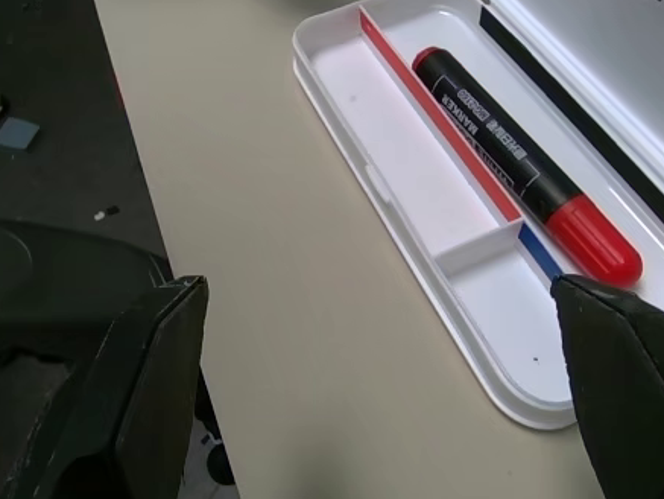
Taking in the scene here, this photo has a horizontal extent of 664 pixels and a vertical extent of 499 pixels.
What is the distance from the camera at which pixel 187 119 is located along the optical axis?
10.11 inches

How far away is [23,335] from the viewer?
0.37 meters

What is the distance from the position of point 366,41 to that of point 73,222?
3.354 feet

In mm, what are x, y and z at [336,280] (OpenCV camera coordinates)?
(2, 11, 207)

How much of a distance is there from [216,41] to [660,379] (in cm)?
25.3

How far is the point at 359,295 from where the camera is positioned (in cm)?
20.3

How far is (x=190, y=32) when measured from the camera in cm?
29.0

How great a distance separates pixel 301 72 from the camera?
263mm

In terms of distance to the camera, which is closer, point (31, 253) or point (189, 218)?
point (189, 218)

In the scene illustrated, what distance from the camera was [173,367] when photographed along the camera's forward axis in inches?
3.94

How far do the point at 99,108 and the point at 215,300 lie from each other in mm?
1261

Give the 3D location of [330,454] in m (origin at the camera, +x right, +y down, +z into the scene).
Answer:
(0.000, 0.060, 0.174)

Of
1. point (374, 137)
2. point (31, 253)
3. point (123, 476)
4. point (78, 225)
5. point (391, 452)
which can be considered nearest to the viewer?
point (123, 476)

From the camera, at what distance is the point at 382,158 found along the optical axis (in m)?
0.23

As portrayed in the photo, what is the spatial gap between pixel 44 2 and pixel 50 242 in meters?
1.45

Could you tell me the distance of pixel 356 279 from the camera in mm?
207

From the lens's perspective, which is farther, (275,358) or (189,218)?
(189,218)

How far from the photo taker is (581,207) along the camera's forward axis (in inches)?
7.80

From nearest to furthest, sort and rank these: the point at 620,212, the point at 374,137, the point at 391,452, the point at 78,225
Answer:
the point at 391,452 < the point at 620,212 < the point at 374,137 < the point at 78,225

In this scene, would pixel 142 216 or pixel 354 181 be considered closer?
pixel 354 181

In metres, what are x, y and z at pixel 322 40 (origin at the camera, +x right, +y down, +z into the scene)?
(-0.004, -0.094, 0.272)

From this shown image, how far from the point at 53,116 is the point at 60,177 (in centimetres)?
19.0

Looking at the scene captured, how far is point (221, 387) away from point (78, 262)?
0.27 metres
